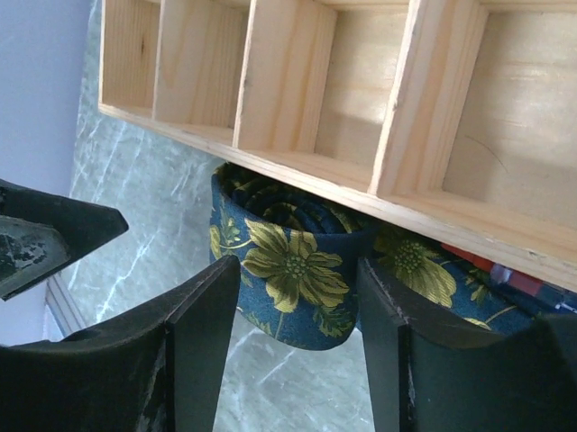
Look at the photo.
**Question:** What distance separates the surface at (x=181, y=300) from the camera?
**Answer:** 9.7cm

**Question:** Depth of the surface at (x=208, y=297) from the viewer?
**Answer:** 10.5cm

**Question:** camera to the surface at (x=41, y=33) longer than camera to the surface at (x=560, y=141)? Write 1 for yes and 0 for no.
**Answer:** 1

**Question:** Am I right that the surface at (x=228, y=181) is closer to the camera than the surface at (x=177, y=275), or not? Write 1 for yes and 0 for no.
**Answer:** 1

**Question:** If I'm looking through this camera, how far away is the surface at (x=76, y=111)?
**Answer:** 46.1cm

**Question:** From the surface at (x=560, y=141), how far is the surface at (x=208, y=297)?
**Answer:** 13.0cm

